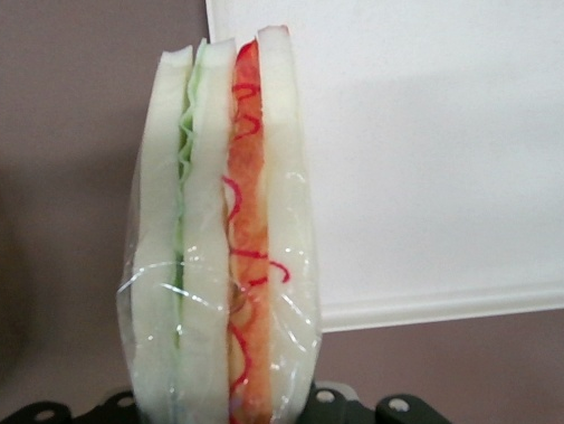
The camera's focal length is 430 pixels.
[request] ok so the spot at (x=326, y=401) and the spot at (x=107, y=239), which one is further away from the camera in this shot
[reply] the spot at (x=107, y=239)
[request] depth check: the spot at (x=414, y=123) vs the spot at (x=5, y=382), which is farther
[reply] the spot at (x=5, y=382)
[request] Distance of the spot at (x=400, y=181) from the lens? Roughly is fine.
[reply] 31 cm
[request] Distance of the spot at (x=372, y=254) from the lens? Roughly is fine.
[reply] 32 cm
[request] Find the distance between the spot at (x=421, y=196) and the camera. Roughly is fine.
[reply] 31 cm
